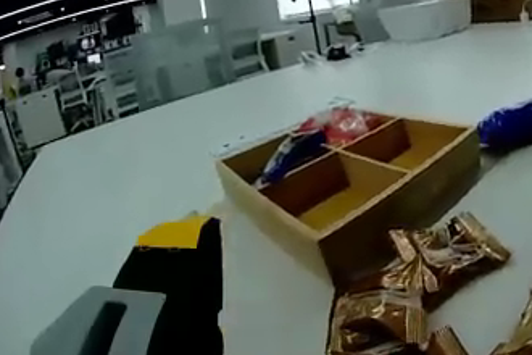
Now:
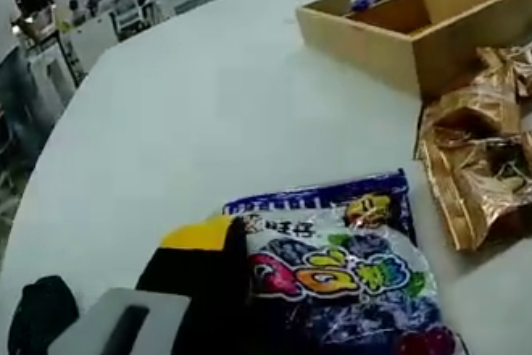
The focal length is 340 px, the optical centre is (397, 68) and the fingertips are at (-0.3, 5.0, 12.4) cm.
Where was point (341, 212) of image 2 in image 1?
out of view
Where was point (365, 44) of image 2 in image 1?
[277, 224]
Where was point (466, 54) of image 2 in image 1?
[379, 237]
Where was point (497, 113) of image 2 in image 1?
[402, 320]
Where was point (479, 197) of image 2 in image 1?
out of view
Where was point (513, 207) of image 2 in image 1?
out of view
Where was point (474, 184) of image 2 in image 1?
out of view
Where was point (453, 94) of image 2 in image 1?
[359, 298]
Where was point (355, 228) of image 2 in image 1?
out of view
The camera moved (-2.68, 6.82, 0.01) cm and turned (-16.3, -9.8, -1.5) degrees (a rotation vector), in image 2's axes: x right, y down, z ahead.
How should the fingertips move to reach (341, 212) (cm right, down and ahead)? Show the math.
Match in image 1: out of view, so can't triangulate
Depth ≈ 14.2 cm
Right of the camera ≈ -2.5 cm
Down from the camera ≈ 6.5 cm
From the fingertips = (right, down, depth) − fingertips = (-2.5, 6.5, 14.2) − (-0.3, 5.0, 12.4) = (-2.2, 1.5, 1.8) cm
Between the fingers? no
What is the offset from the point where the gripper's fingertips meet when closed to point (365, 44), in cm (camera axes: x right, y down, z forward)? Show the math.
Match in image 1: (277, 224)
Lens distortion: too large to triangulate
Depth ≈ 27.6 cm
Right of the camera = (x − centre x) × depth / focal length = (365 − 397) × 27.6 / 340 = -2.6 cm
Down from the camera = (y − centre y) × depth / focal length = (44 − 68) × 27.6 / 340 = -1.9 cm
From the fingertips = (right, down, depth) − fingertips = (-2.6, -1.9, 27.6) − (-0.3, 5.0, 12.4) = (-2.3, -6.9, 15.2) cm
Between the fingers? no
